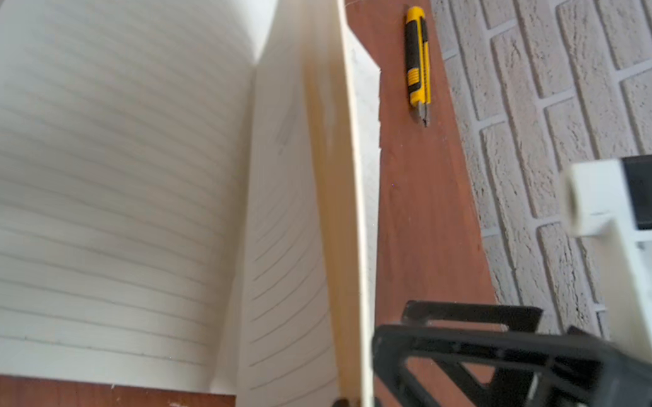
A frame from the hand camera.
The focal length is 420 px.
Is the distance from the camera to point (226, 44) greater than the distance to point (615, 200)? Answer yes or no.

Yes.

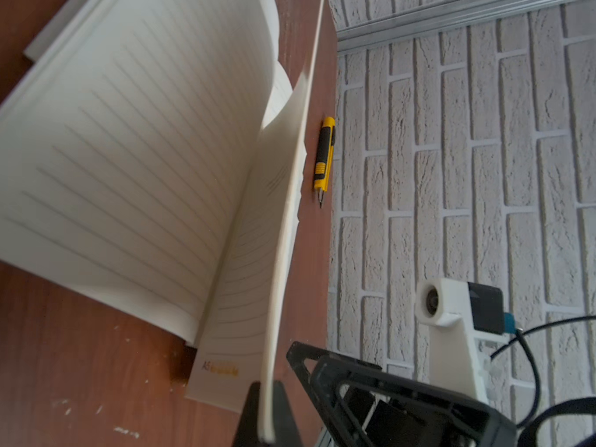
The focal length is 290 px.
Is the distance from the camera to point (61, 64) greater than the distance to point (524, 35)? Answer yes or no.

No.

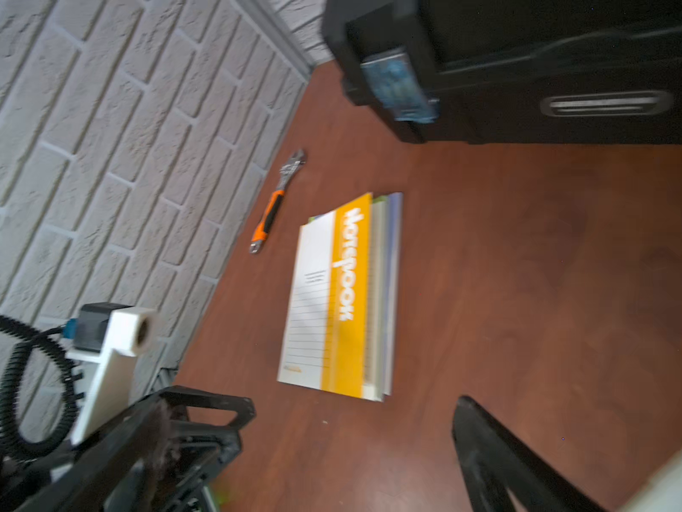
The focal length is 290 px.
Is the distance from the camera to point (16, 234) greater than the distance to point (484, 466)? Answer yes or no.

Yes.

